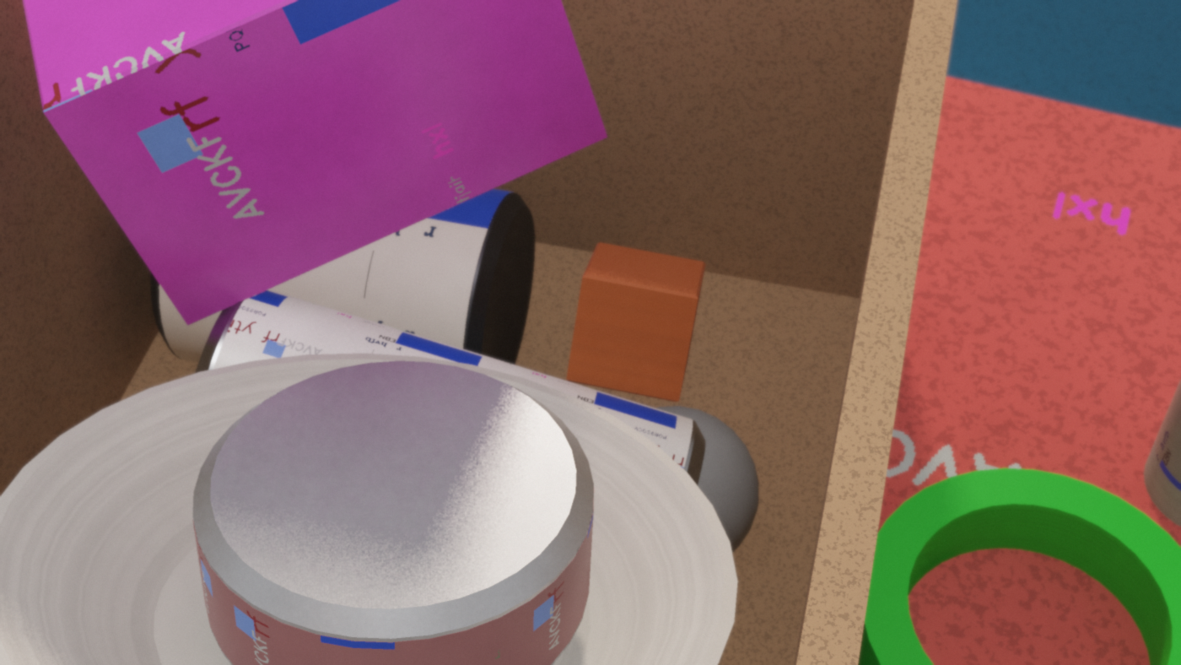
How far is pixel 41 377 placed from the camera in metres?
0.502

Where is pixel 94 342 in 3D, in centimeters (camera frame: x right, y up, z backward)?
(-16.0, -0.3, -53.2)

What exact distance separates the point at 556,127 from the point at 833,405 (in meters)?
0.174

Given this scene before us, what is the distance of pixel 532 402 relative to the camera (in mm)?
370

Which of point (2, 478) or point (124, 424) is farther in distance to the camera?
point (2, 478)

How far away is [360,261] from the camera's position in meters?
0.509

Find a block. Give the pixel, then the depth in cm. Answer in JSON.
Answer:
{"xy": [635, 321], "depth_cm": 44.4}

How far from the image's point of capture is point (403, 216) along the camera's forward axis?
0.436 metres

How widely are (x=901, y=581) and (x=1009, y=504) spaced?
0.152 feet

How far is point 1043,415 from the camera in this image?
0.560 m

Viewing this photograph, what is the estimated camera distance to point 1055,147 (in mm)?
651

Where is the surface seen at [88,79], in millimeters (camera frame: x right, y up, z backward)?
(-117, 59, -382)

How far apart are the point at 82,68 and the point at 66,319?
14.4 cm

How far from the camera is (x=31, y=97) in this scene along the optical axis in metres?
0.466

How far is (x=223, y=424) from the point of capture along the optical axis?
1.347 feet

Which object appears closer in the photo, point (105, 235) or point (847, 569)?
point (847, 569)

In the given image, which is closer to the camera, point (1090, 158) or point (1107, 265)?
point (1107, 265)

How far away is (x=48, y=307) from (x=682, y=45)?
0.699 feet
